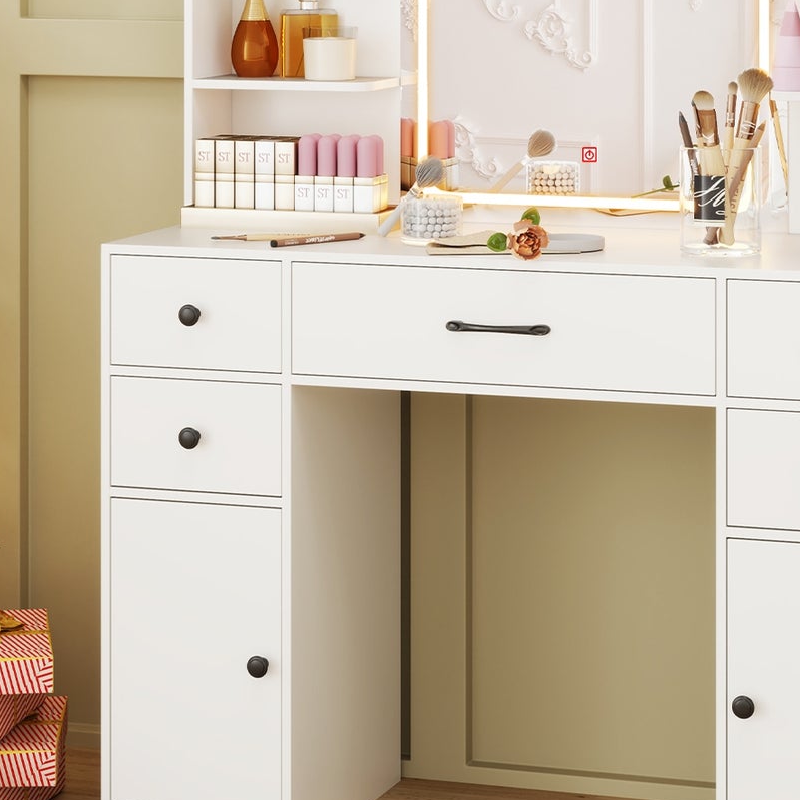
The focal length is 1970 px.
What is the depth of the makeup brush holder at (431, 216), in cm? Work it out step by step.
Edges: (401, 216), (462, 216)
Real size across the line of sight ≈ 9.3 cm
Apparent size = 462 − 401 = 61 px
Distance = focal length × real size / apparent size = 1970 × 9.3 / 61 = 300.3 cm
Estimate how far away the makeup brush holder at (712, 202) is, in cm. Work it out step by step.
Edges: (720, 148), (720, 257)
Real size across the line of sight ≈ 16.1 cm
Apparent size = 257 − 148 = 109 px
Distance = focal length × real size / apparent size = 1970 × 16.1 / 109 = 291.0 cm
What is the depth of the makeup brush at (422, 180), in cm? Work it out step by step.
Edges: (443, 163), (377, 229)
Real size across the line of sight ≈ 15.3 cm
Apparent size = √((443 − 377)² + (229 − 163)²) = 93 px
Distance = focal length × real size / apparent size = 1970 × 15.3 / 93 = 324.1 cm
